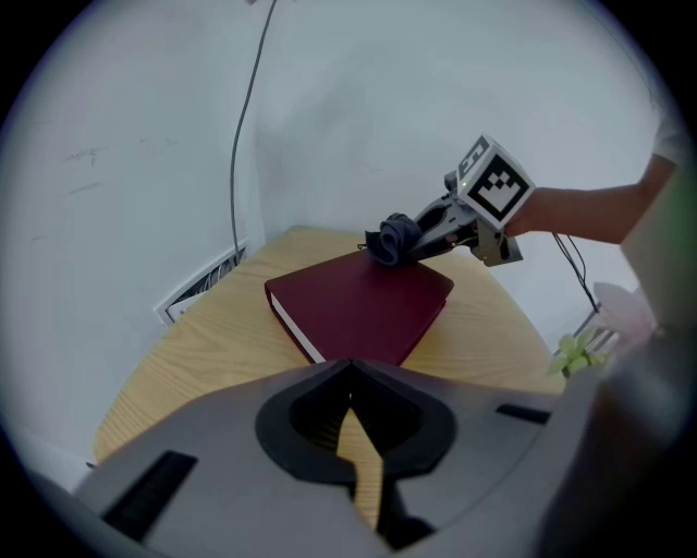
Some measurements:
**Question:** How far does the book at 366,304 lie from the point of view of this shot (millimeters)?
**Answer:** 159 mm.

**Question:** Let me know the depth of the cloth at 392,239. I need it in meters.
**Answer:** 0.194 m.

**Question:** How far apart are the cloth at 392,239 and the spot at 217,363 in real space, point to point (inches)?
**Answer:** 9.5 in.

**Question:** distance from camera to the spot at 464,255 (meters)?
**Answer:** 0.468 m.

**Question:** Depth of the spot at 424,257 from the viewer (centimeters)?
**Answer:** 22.7 cm.

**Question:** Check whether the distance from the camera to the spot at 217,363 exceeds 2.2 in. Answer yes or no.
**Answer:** Yes.

